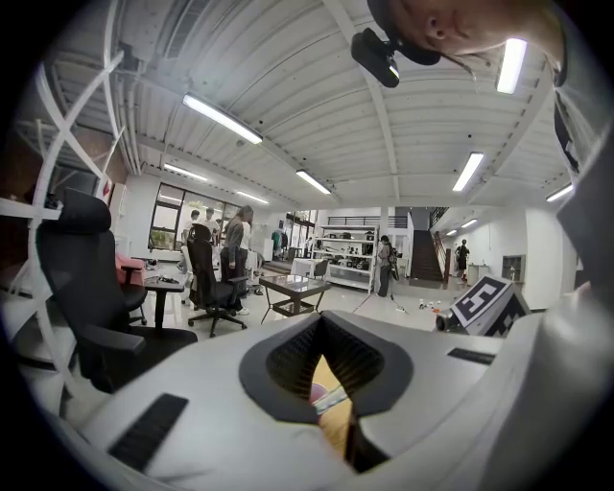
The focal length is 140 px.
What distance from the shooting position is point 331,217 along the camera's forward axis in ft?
15.497

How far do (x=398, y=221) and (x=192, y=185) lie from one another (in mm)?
6500

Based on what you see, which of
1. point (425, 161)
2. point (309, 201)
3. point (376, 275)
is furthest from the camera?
point (309, 201)

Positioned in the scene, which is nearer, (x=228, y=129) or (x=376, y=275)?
(x=228, y=129)

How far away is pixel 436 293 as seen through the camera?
2834mm

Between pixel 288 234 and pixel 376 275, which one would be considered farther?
pixel 288 234

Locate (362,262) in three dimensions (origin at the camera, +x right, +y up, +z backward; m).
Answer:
(1.212, -0.502, -3.652)

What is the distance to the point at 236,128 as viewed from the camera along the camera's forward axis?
1.403 metres

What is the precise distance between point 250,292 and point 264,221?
305.8 cm

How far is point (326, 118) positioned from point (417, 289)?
3.980 metres

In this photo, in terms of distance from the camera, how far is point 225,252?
1.776 m

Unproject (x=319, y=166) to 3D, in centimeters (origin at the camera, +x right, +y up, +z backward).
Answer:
(9.3, 163.8, -287.4)

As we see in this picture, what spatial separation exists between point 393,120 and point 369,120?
0.317 meters

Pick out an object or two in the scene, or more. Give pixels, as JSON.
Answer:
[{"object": "striped straw", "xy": [332, 397]}]

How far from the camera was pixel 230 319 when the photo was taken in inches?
52.81

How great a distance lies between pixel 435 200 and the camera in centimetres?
314.6

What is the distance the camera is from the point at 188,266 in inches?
55.05

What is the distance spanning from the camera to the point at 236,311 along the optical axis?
1.620 meters
